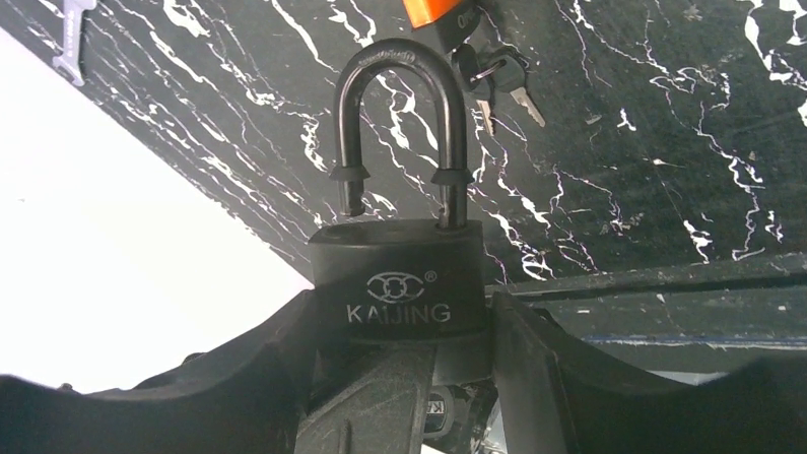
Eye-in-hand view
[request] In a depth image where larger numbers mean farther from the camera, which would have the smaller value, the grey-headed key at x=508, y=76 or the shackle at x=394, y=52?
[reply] the shackle
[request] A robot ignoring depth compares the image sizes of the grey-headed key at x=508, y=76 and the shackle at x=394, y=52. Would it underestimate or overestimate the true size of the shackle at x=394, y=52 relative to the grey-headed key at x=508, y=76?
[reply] overestimate
